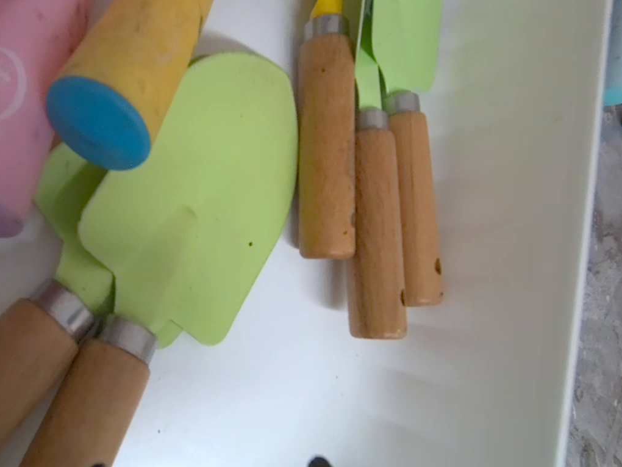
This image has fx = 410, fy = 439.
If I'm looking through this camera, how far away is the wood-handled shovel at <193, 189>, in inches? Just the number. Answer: 5.0
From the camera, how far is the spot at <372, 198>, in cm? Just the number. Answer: 17.3
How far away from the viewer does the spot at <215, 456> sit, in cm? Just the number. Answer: 14.9
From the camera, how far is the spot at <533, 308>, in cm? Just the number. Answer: 18.2
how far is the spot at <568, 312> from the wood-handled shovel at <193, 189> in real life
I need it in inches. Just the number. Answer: 5.6
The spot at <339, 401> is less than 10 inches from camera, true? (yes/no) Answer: Yes.
